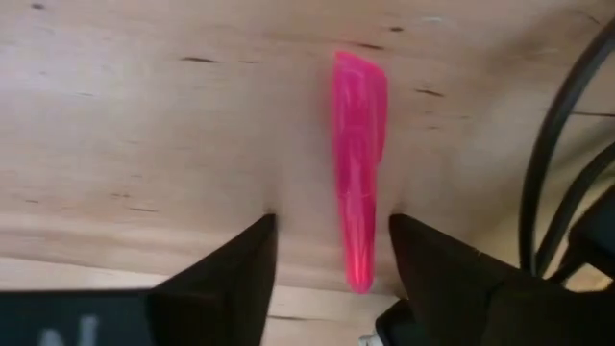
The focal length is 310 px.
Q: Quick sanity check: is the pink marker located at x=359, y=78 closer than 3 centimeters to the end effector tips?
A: no
